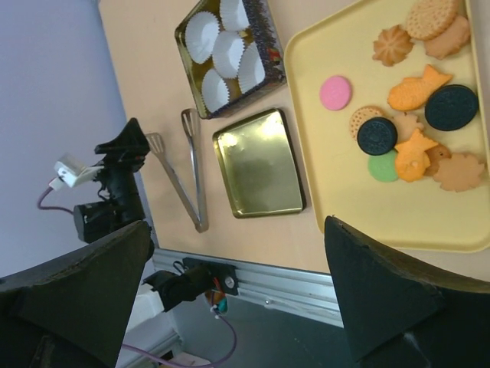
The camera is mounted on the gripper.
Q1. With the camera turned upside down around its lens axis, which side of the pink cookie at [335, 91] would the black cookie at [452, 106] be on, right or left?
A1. left

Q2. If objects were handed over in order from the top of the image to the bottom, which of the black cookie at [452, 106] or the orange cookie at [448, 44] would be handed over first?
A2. the orange cookie

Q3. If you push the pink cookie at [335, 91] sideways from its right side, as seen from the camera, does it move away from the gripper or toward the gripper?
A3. toward the gripper

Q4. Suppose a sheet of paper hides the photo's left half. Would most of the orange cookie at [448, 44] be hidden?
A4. no

